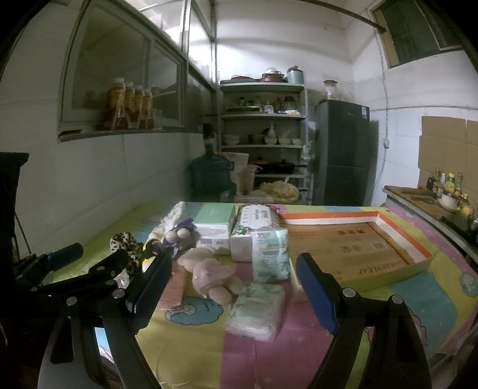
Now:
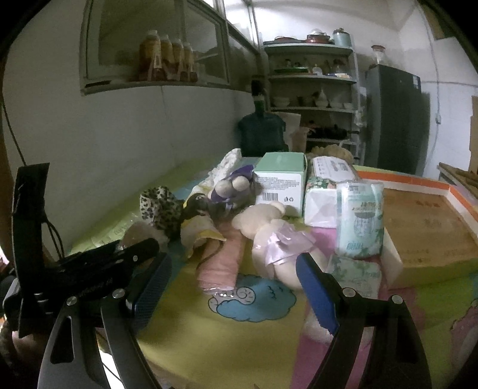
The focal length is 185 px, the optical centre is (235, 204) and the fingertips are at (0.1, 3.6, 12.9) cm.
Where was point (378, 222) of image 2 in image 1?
[283, 256]
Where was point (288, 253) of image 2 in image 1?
[214, 281]
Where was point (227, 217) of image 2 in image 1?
[175, 257]
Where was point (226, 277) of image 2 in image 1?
[175, 298]
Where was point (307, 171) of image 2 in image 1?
[235, 221]
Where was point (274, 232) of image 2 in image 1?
[205, 267]
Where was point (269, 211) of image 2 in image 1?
[203, 252]
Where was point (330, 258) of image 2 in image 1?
[245, 282]
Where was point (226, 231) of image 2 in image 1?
[174, 267]
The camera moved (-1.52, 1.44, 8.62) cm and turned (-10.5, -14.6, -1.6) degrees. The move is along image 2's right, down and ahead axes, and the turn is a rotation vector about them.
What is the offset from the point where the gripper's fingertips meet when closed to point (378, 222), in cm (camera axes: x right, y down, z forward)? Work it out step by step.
Same point in image 1: (283, 256)
Lens distortion: too large to triangulate
Estimated depth ≈ 13.5 cm
Right of the camera ≈ 13.7 cm
Down from the camera ≈ 1.7 cm
Offset = (right, down, depth) − fingertips = (13.7, 1.7, 13.5) − (0.1, 3.6, 12.9) = (13.6, -1.9, 0.6) cm
If I closed now, would that point be between the fingertips? no
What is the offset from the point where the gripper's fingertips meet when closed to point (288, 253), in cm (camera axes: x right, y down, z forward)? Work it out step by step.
Same point in image 1: (214, 281)
Lens distortion: too large to triangulate
Estimated depth ≈ 13.8 cm
Right of the camera ≈ 4.2 cm
Down from the camera ≈ 3.9 cm
Offset = (right, down, depth) − fingertips = (4.2, 3.9, 13.8) − (0.1, 3.6, 12.9) = (4.1, 0.3, 0.9) cm
If I closed now, would that point be between the fingertips? maybe
